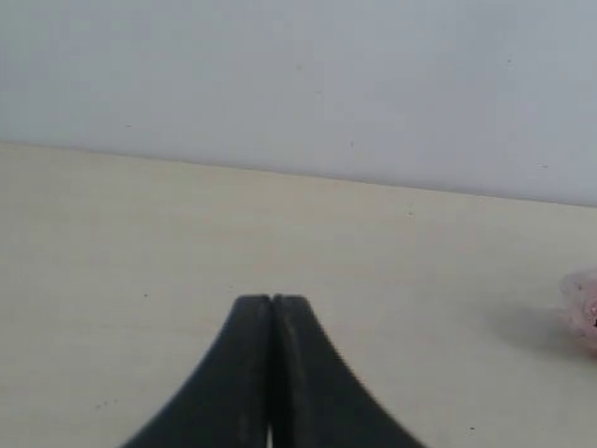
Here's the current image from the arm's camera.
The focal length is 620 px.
Please report the distance between the lens and the spot at pixel (x=177, y=197). -> 615 mm
Please report the distance between the lens and the spot at pixel (x=396, y=446). -> 73 mm
Please report the distance between the lens and the spot at pixel (x=496, y=362). -> 490 mm
Please report the distance between the lens and the spot at pixel (x=238, y=326). -> 102 mm
